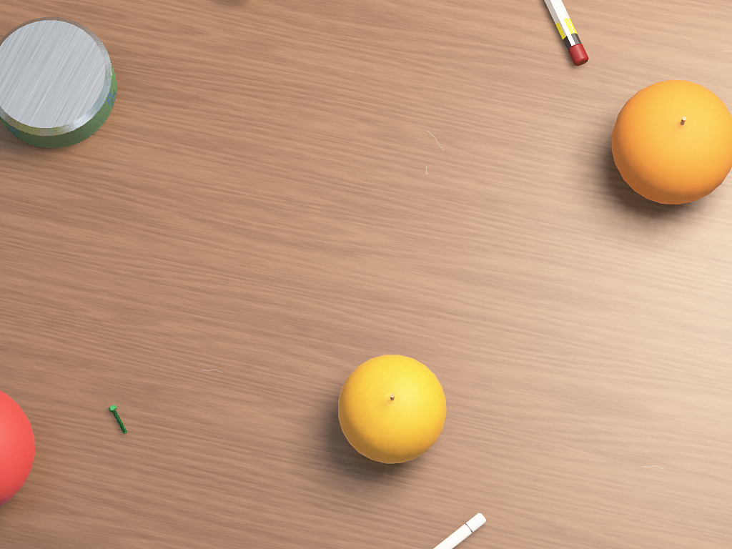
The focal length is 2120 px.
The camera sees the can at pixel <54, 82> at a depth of 4.7 feet.
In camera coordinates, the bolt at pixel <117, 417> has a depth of 4.6 feet.
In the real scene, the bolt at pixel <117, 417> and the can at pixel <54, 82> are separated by 0.8 feet, point to point.
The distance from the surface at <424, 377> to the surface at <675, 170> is 0.7 feet.
